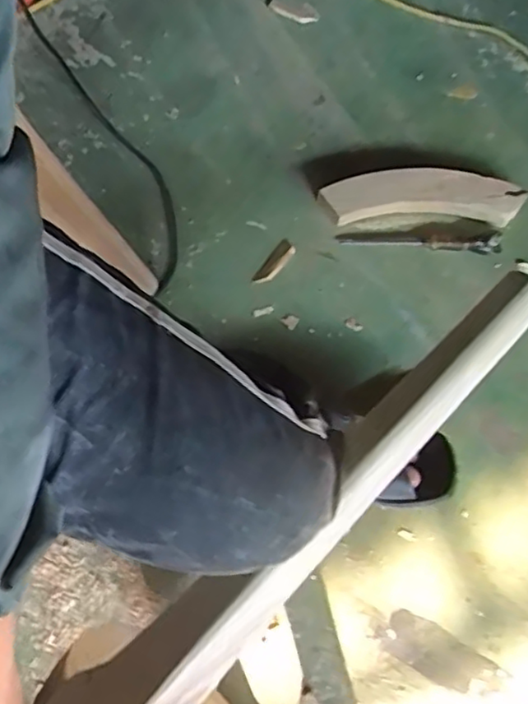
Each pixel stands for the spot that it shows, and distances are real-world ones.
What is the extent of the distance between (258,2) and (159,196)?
328 mm

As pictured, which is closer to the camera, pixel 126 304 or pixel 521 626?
pixel 126 304

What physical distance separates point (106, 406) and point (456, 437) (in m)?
0.637

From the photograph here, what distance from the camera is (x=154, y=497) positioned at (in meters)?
0.292

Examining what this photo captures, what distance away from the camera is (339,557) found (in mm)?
816

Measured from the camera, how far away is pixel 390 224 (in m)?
0.895

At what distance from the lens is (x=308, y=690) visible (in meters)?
0.787

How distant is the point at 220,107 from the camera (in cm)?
91.3

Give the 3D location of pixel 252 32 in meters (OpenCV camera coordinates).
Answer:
(-0.017, -0.464, 0.932)

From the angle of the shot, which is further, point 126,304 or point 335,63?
point 335,63

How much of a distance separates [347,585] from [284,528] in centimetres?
54.6

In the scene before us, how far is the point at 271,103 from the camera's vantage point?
3.005 ft

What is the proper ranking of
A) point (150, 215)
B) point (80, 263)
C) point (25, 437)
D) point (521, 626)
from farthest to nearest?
1. point (150, 215)
2. point (521, 626)
3. point (80, 263)
4. point (25, 437)

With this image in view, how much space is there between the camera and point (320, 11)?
3.047ft

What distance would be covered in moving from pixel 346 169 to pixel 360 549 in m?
0.504

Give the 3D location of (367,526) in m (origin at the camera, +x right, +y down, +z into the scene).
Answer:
(0.130, 0.221, 0.820)

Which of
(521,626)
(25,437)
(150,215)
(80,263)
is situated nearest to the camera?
(25,437)

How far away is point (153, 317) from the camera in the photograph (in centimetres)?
31.6

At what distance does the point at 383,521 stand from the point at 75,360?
0.622 meters

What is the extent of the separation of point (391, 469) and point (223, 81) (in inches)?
27.17

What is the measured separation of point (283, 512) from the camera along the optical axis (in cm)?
31.2

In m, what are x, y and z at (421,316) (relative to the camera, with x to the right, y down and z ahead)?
(0.210, -0.048, 0.866)

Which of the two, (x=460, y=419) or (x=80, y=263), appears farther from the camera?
(x=460, y=419)
